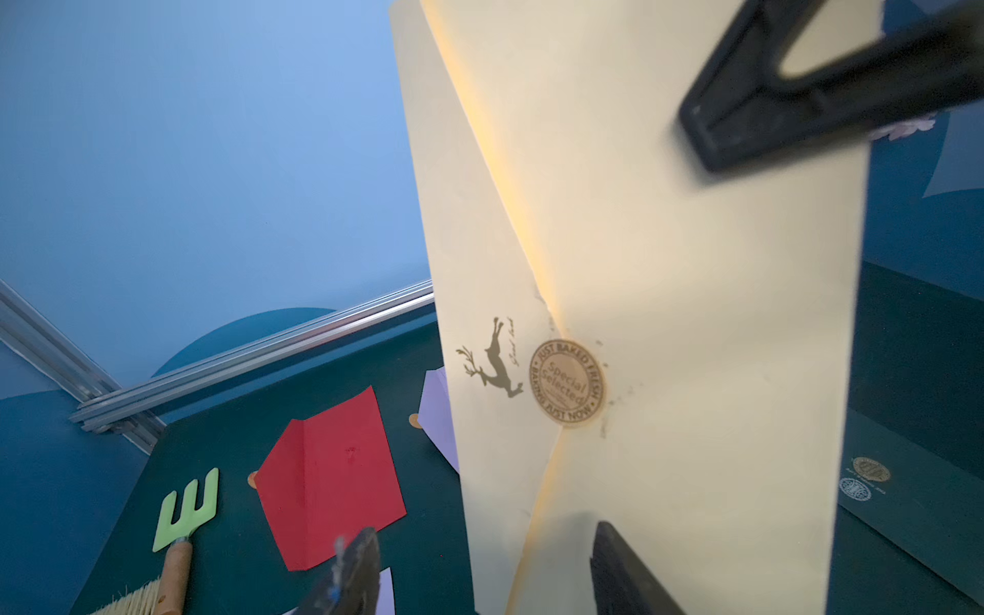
**With x counting up from the image's left edge, would assigning the cream envelope near [695, 274]'s x to the round gold seal near [869, 468] by mistake give an x that is too large or too small?**
Too small.

**Which answer, left or right, is the mistaken side of the gripper where the cream envelope near [695, 274] sits in the camera view?**
Left.

**Does reaching the round gold seal near [869, 468] with the camera take a longer move than reaching the cream envelope near [695, 274]?**
Yes.

